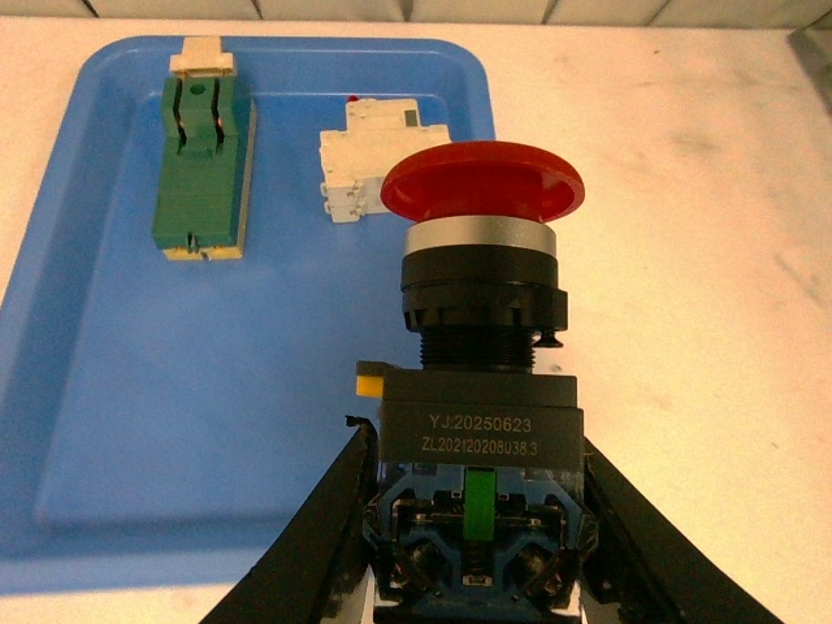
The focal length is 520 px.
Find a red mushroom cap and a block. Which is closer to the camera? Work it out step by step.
Red mushroom cap: at (484, 182), depth ≈ 8.5 cm
Block: at (202, 170), depth ≈ 29.5 cm
Compare the depths: 8.5 < 29.5
Closer to the camera: red mushroom cap
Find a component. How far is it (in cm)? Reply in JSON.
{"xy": [378, 161], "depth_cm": 29.6}
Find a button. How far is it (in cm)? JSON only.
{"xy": [481, 326], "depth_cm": 8.2}
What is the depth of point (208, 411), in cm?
26.8
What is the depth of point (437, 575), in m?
0.077
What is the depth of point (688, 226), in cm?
34.0
